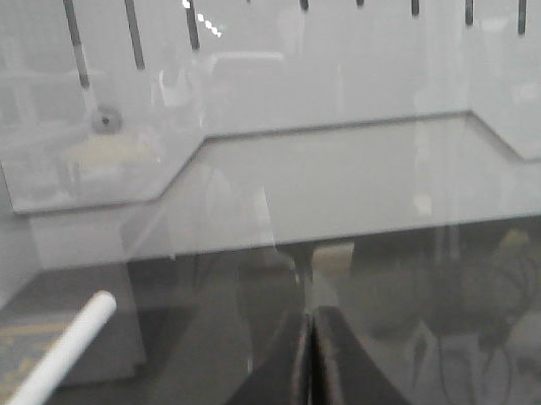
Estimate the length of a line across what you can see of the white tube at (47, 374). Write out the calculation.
True span ≈ 3.1 cm
Opposite edges: (36, 366), (58, 383)
Apparent span = √((58 - 36)² + (383 - 366)²) = 28 px
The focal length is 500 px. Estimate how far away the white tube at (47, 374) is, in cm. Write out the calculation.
Distance = focal length · true span / apparent span = 500 · 3.1 / 28 = 55.4 cm
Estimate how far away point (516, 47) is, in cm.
93.6
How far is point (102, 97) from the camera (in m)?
0.884
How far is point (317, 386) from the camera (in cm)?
9.8
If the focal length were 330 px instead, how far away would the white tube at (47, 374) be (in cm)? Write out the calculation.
Distance = focal length · true span / apparent span = 330 · 3.1 / 28 = 36.5 cm
